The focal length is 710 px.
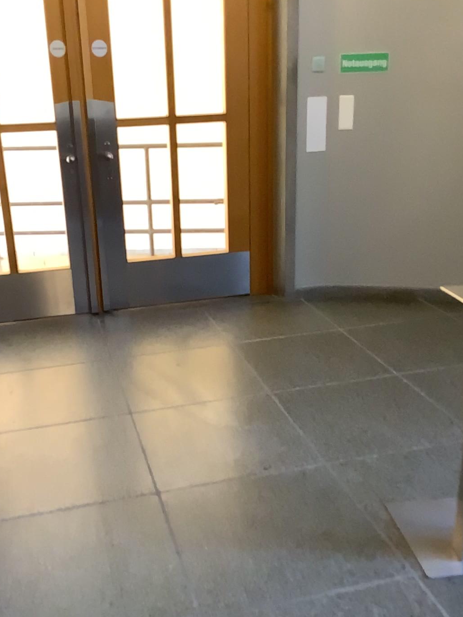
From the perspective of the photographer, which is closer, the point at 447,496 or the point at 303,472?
the point at 447,496

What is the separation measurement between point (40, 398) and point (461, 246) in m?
2.77

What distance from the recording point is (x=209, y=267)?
479cm

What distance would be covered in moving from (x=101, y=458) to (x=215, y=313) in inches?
70.0

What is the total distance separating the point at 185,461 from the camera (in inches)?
114

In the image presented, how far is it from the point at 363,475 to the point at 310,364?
3.50ft

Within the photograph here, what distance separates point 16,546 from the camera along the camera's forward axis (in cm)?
240

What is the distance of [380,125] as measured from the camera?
452cm

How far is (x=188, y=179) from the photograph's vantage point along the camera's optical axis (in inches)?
180

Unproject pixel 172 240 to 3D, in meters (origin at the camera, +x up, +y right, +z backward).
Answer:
(0.45, -0.39, -4.66)

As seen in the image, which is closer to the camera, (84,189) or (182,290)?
(84,189)

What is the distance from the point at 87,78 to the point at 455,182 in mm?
2372

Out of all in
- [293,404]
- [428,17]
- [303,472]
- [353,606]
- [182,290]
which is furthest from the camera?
[182,290]

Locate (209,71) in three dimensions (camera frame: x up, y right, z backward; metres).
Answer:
(1.46, -0.14, -4.39)

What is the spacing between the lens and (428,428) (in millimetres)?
3127

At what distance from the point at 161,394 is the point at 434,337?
160cm

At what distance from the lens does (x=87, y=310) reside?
4.59 metres

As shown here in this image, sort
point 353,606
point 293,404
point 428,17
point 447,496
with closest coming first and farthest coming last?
point 353,606
point 447,496
point 293,404
point 428,17

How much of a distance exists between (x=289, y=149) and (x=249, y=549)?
2.90m

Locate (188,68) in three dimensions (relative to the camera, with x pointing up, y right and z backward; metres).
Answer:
(1.47, -0.26, -4.35)

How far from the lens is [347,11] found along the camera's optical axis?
433 cm

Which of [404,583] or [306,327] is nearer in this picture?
[404,583]

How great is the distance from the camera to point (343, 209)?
4.72 m
